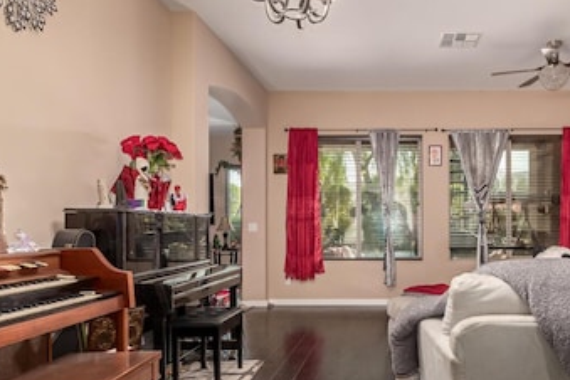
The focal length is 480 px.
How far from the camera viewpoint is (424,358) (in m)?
2.33

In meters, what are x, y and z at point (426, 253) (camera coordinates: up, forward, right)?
(-0.85, 6.24, 1.91)

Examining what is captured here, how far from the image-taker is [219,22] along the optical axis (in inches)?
178

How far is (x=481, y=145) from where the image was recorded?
6095 mm

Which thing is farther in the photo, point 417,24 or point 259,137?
point 259,137

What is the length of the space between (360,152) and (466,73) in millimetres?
1764

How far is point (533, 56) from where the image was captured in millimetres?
4793

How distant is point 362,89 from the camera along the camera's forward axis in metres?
6.49

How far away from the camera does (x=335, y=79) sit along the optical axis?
609cm

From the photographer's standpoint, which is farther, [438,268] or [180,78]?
[438,268]

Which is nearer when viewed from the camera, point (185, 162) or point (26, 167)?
point (26, 167)

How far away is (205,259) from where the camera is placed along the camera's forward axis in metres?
3.99

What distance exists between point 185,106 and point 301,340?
7.54ft

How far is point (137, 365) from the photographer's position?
187cm

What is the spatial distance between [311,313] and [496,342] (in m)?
4.42

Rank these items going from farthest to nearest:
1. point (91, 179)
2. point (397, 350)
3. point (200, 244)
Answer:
point (200, 244) > point (91, 179) > point (397, 350)

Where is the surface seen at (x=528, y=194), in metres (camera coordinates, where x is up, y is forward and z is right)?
(-0.05, 6.15, 3.35)

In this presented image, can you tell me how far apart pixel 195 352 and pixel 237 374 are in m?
0.83

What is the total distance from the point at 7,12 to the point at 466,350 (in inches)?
103

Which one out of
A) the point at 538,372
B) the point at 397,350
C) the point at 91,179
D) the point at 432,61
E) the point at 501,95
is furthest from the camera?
the point at 501,95

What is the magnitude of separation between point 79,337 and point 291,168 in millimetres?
4254

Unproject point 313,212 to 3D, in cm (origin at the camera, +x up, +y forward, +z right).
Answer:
(-31, 646, 42)

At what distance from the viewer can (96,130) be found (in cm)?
336
